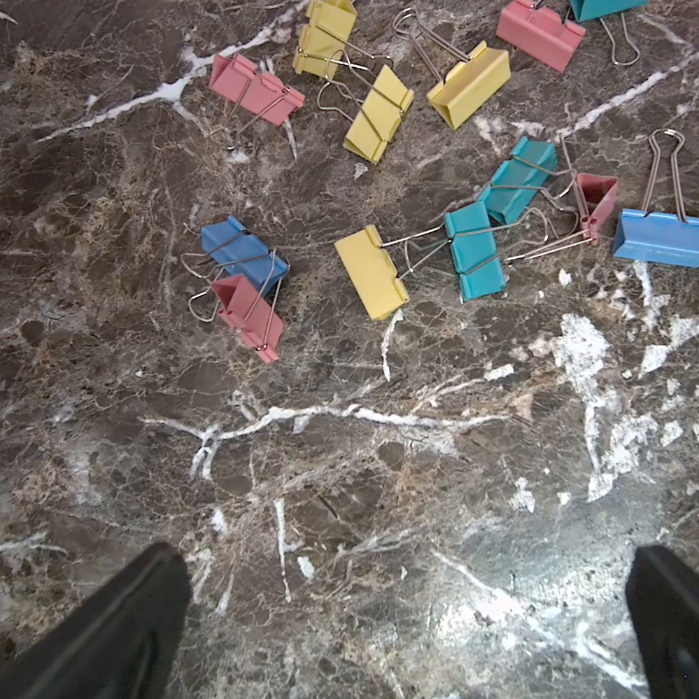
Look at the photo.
Prompt: L/R offset to the yellow clip seen at (367, 261) from the tips? (in millimetres) Number only. Count right as positive.
Response: -23

Prompt: Estimate the left/right move needed to align the gripper with the blue binder clip seen at (656, 238). (in millimetres) Number only. Positive means right.
Response: 146

Prompt: Which way should the end effector shift to line up with the pink clip seen at (530, 28), left or right?
Response: right

Prompt: What is the forward (approach-axis) distance from the jaw tips to the yellow clip seen at (367, 261)? (in millimetres) Number only.
Response: 201

Prompt: Tool tip moves 100 millimeters along its heading. Still short of the pink clip seen at (530, 28) afterwards? (yes/no)
Response: Yes

